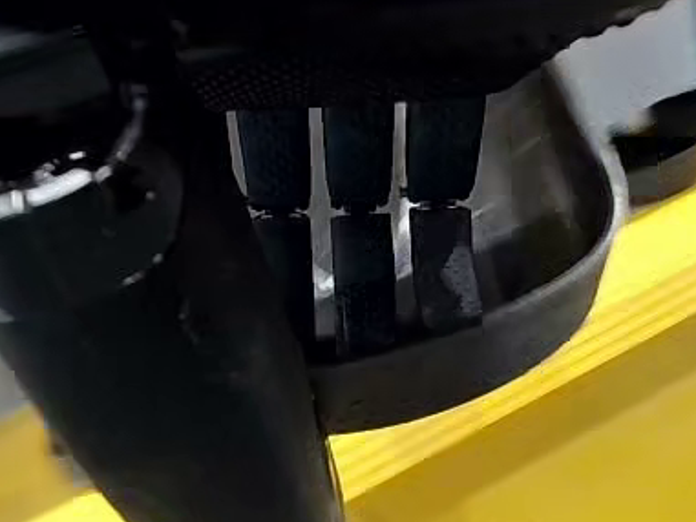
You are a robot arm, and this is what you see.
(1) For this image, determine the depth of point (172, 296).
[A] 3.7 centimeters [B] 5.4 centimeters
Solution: [B]
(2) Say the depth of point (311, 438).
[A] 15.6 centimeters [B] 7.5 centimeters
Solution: [B]
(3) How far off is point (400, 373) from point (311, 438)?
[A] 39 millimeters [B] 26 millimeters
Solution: [B]
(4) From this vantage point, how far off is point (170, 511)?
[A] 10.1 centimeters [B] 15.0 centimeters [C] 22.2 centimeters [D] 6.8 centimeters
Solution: [D]
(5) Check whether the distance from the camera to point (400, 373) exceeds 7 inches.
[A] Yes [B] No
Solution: [B]
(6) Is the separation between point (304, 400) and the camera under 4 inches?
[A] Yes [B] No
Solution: [A]
